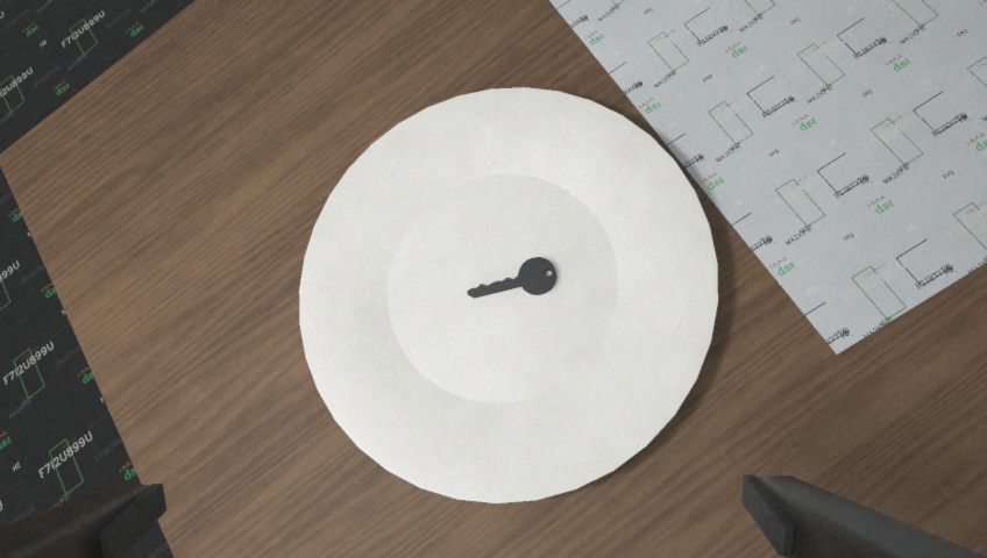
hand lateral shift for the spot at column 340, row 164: left 4 inches
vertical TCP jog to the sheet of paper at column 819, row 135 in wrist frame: up 3 inches
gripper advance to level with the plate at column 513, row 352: 9 inches
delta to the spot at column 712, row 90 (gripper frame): right 5 inches, up 4 inches, forward 11 inches
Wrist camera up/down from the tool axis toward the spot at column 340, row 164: up
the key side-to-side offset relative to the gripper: right 1 inch
